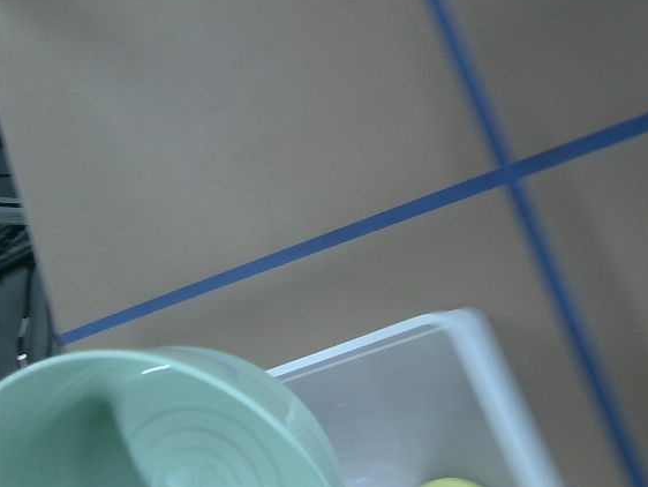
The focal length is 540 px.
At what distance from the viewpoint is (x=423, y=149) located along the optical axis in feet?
1.11

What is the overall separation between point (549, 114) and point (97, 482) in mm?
292

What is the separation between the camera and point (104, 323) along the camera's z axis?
43.0 centimetres

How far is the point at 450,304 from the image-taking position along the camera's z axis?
33.1 centimetres

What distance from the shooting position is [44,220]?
1.492 ft

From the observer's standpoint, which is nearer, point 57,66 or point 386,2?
point 386,2

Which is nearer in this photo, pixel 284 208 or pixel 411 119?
pixel 411 119

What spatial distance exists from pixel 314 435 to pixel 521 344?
19.5 centimetres

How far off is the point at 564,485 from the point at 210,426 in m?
0.23

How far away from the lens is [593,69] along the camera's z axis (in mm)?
305

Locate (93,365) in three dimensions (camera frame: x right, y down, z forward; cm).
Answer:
(-7.5, 4.0, 17.3)

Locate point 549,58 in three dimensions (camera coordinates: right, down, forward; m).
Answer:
(0.130, -0.107, 0.314)

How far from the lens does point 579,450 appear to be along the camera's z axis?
30.5 cm

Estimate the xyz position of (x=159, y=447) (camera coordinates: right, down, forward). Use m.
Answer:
(-0.060, 0.074, 0.194)

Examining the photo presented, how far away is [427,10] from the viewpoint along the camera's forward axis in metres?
0.34

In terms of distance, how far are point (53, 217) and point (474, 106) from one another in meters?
0.35

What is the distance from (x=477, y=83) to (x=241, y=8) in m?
0.18

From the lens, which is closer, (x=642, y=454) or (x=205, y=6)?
(x=642, y=454)

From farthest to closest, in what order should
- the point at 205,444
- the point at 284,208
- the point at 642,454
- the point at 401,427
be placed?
the point at 284,208
the point at 401,427
the point at 642,454
the point at 205,444

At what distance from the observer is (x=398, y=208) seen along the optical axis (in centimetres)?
34.4

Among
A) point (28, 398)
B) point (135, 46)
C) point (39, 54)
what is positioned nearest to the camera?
point (28, 398)

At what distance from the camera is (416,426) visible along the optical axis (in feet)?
1.10

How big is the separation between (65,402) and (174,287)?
232 millimetres
